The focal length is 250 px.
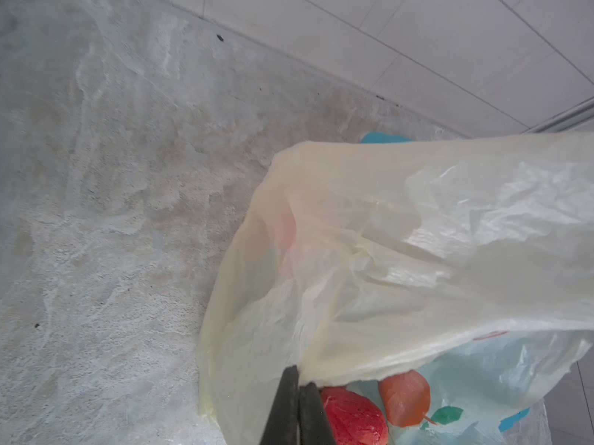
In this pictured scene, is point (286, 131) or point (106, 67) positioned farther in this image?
point (286, 131)

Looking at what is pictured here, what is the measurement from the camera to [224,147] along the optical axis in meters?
0.328

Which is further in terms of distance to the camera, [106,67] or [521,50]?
[521,50]

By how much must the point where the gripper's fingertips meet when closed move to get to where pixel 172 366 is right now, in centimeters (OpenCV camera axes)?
(-12.8, 8.5, 15.7)

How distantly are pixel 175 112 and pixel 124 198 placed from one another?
118mm

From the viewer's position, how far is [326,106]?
1.404 ft

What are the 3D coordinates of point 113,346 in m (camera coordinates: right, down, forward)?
(-0.177, 0.112, 0.235)

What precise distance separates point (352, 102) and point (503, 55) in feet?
0.886

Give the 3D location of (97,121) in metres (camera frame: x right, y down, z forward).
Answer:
(-0.215, -0.102, 0.272)

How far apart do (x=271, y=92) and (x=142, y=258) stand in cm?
28.1

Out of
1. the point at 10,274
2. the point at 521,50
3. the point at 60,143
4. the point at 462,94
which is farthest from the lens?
the point at 462,94

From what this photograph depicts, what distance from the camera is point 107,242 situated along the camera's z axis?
0.826 feet

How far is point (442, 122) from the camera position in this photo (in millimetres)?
587

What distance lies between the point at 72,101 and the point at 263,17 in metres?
0.276

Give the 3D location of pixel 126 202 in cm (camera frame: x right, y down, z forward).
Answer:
(-18.2, -2.0, 26.7)

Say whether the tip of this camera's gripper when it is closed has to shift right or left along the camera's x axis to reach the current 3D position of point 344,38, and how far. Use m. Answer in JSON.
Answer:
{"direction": "right", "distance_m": 0.076}

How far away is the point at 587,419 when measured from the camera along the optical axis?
0.525 m

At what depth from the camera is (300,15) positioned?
15.02 inches

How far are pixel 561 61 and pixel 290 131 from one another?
50.9cm

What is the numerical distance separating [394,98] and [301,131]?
26.1 centimetres

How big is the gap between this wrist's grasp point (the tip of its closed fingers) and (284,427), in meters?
0.032

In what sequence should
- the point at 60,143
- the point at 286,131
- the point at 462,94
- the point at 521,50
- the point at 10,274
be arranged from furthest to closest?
the point at 462,94, the point at 521,50, the point at 286,131, the point at 60,143, the point at 10,274

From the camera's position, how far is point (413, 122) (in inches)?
20.52

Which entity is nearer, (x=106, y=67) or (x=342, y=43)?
(x=106, y=67)

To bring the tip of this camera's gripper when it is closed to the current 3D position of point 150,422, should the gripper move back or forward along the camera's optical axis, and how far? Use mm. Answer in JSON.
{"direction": "forward", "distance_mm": 139}

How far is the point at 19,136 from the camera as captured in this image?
0.241 meters

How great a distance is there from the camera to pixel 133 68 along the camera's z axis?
0.301 m
